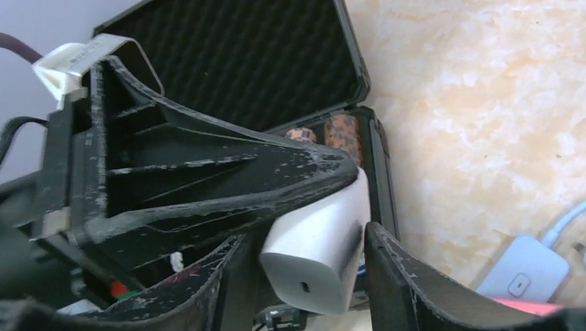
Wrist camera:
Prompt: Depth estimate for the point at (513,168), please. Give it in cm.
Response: about 35.5 cm

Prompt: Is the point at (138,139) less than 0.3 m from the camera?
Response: yes

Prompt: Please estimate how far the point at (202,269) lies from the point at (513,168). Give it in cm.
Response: about 35.0 cm

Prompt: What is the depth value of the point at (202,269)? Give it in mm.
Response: about 98 mm

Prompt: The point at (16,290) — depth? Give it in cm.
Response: about 14.4 cm

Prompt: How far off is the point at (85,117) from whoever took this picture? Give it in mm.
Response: about 165 mm

